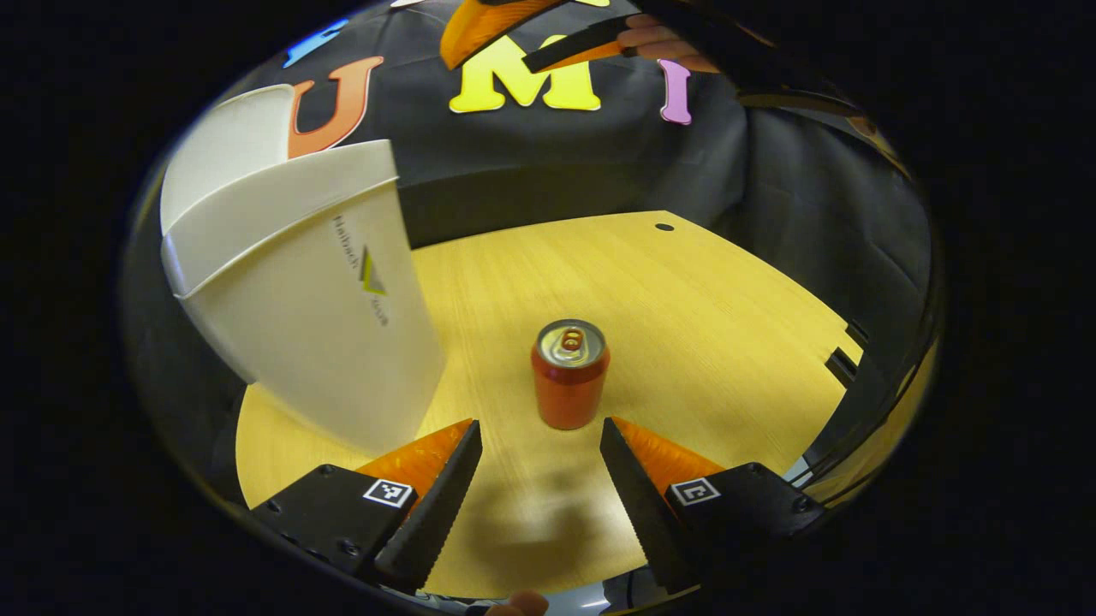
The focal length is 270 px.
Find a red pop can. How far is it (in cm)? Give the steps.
Location: (568, 347)
Endpoints: (533, 374), (604, 374)
Apparent span = 604 - 533 = 71 px
Real span ≈ 5.1 cm
Distance from the camera = focal length · real span / apparent span = 270 · 5.1 / 71 = 19.4 cm
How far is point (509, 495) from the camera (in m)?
0.187
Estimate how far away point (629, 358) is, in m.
0.314
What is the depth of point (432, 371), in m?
0.278
